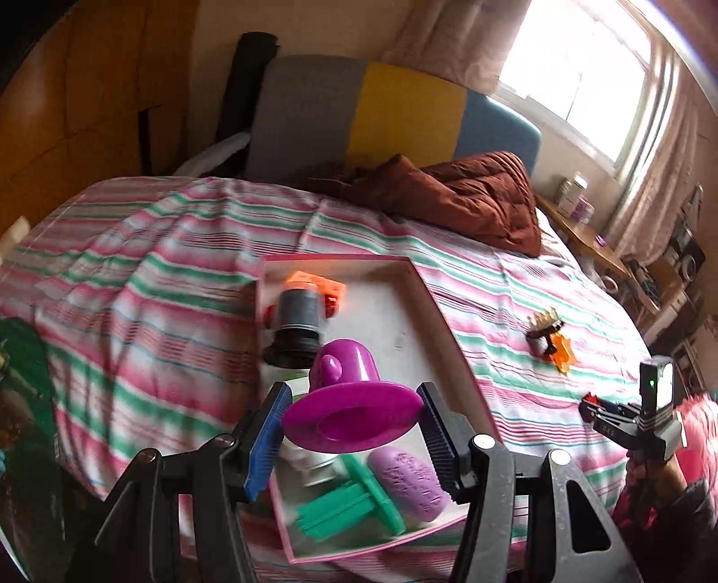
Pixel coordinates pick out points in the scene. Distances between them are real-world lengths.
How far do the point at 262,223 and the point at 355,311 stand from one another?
0.217 m

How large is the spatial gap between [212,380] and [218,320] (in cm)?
7.2

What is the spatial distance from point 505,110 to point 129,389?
4.222 feet

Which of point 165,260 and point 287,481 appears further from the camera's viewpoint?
point 165,260

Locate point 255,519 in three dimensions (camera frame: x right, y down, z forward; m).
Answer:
(-0.071, 0.150, 0.151)

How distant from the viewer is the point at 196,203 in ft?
1.340

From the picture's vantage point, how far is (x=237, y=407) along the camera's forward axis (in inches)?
8.13

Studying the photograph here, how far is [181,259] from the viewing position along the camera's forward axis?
1.033 ft

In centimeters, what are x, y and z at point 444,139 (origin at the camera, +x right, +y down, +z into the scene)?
(33.2, -62.7, 81.4)

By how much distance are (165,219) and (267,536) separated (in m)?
0.465

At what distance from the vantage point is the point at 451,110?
29.39 inches

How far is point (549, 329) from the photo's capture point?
31.7 cm

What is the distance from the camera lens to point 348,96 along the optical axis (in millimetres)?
744

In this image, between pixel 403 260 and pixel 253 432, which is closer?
pixel 253 432

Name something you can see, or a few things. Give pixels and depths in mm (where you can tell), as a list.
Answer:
- wooden side table (588, 237)
- pink-rimmed tray (396, 321): 306 mm
- purple funnel-shaped toy (348, 404)
- brown quilt (467, 197)
- orange block (319, 282)
- curtained window (579, 67)

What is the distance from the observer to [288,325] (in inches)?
8.24

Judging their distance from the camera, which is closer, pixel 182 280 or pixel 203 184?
pixel 182 280

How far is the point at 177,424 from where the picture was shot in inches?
7.15
